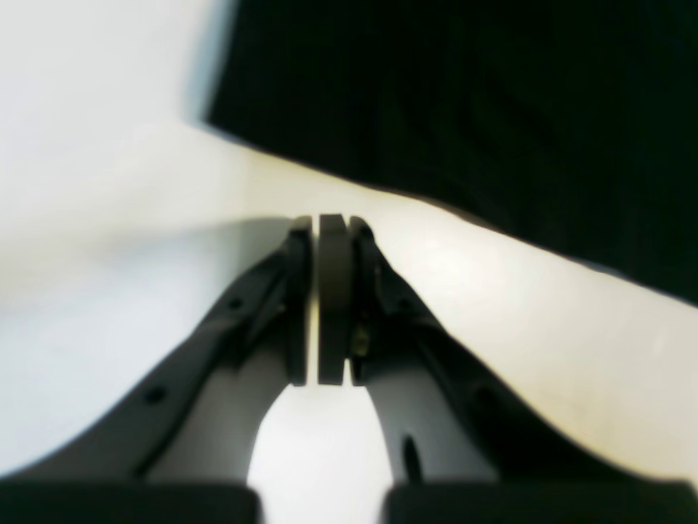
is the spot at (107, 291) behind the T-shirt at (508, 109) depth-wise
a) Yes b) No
b)
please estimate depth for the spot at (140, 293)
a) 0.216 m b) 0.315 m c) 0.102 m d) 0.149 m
c)
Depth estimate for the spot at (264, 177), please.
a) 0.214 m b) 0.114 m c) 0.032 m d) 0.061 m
b)
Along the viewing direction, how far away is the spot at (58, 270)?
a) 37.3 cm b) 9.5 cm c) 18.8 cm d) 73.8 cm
b)
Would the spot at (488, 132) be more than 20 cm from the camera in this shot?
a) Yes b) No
b)
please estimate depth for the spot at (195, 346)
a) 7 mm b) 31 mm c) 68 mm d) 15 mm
c)
